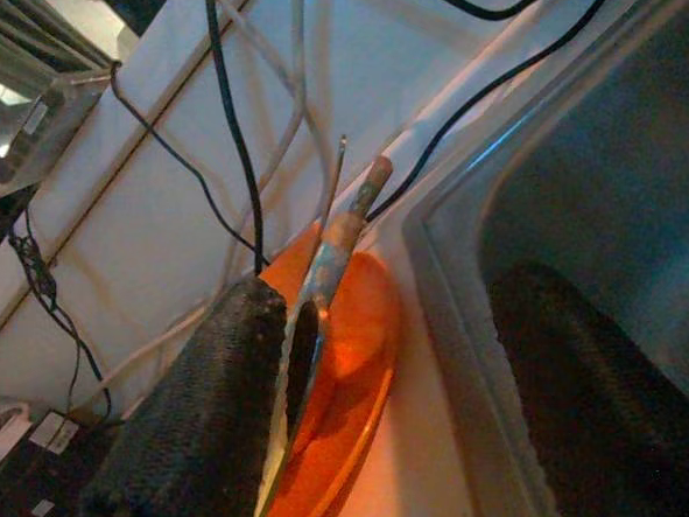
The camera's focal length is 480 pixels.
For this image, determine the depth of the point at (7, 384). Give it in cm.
About 53.3 centimetres.

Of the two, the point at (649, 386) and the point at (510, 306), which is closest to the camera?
Should be the point at (649, 386).

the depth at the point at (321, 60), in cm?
I'd estimate 36.9 centimetres.

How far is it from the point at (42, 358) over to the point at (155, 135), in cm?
Best guess: 29.7 centimetres.

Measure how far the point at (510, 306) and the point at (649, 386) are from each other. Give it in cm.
Just about 3.3 centimetres.

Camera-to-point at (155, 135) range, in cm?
38.1 centimetres, roughly.

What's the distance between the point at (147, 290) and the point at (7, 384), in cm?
~22.5 centimetres

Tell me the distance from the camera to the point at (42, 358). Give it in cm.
Approximately 51.0 centimetres.

